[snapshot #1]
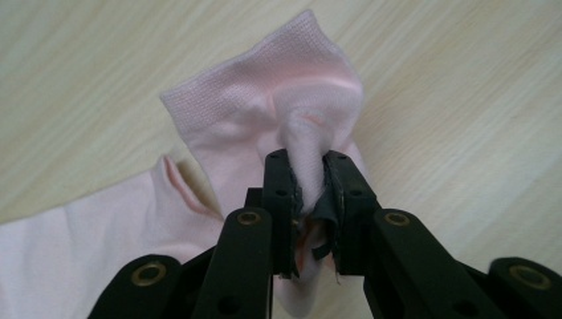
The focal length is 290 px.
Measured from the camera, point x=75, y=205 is 15.7 cm away.
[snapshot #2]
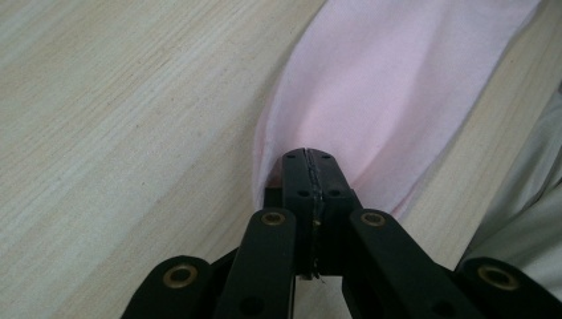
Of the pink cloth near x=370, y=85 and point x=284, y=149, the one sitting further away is the pink cloth near x=370, y=85.
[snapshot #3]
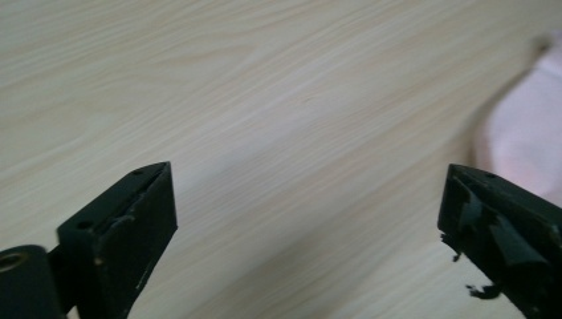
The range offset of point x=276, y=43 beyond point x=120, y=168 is 4.1 cm.
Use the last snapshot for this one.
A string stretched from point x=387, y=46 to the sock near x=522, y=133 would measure 10.7 cm.
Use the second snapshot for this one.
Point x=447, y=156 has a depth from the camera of 12.5 cm.
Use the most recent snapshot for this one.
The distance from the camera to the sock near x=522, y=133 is 18.5 cm.
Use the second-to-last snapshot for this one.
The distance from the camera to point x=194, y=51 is 12.4 cm.
